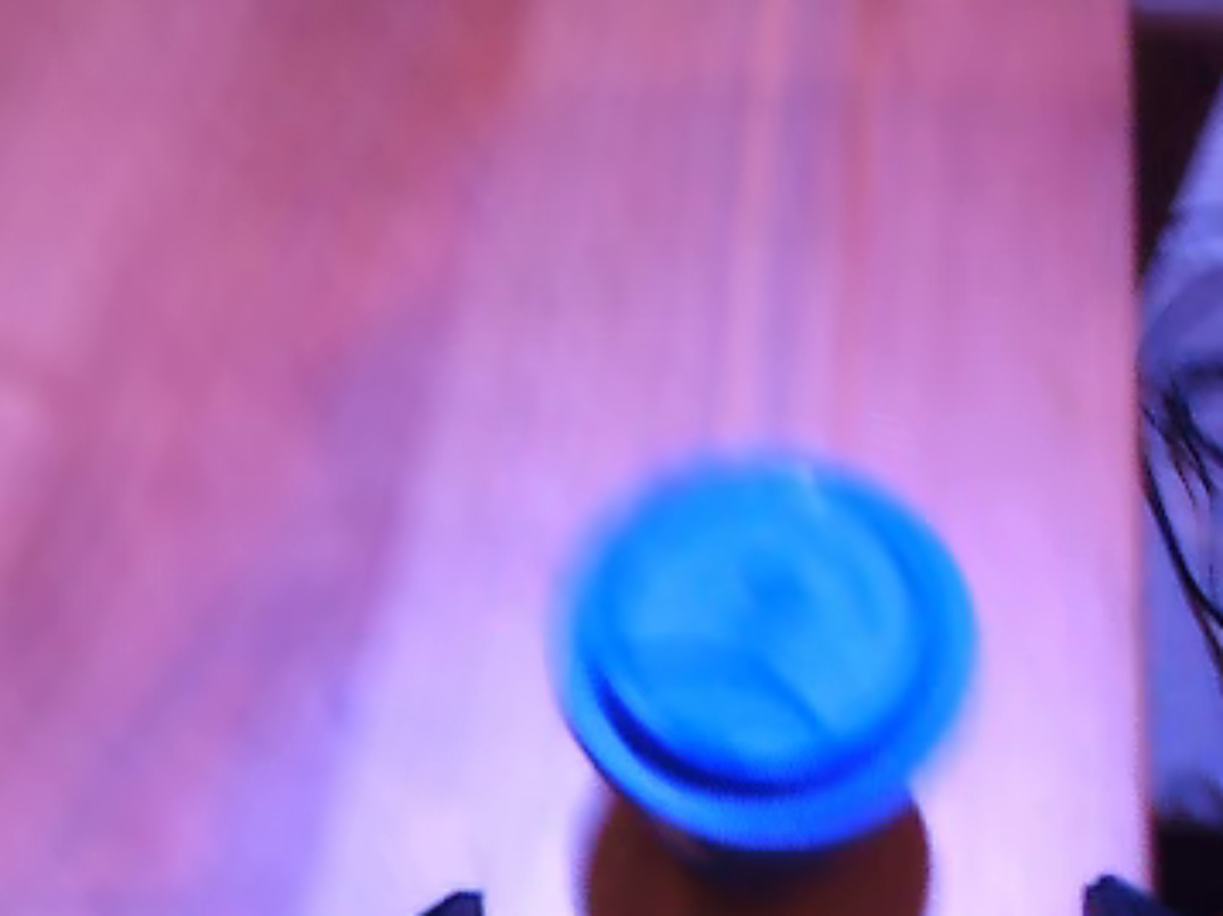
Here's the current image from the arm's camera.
For my lab report, what is the width of the capsule at [763, 657], in cm? Leave out the unit.
3.4
